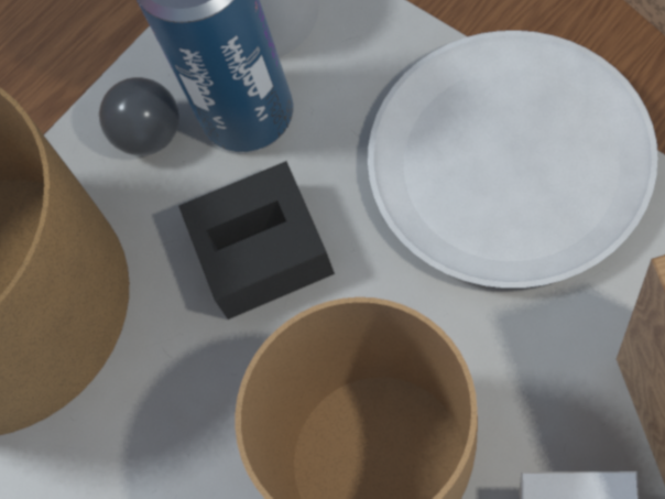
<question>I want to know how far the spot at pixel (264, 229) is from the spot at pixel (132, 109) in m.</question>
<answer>0.093 meters</answer>
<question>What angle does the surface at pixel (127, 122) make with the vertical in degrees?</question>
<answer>51°</answer>
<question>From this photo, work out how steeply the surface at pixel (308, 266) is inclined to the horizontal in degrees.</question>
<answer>89°</answer>
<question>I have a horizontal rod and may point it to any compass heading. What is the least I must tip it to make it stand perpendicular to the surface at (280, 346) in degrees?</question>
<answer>0°</answer>
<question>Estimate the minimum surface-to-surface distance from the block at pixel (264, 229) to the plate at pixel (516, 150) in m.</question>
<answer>0.034 meters</answer>
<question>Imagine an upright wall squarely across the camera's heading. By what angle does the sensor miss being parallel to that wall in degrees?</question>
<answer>66°</answer>
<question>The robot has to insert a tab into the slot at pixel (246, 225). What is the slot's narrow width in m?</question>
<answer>0.013 meters</answer>
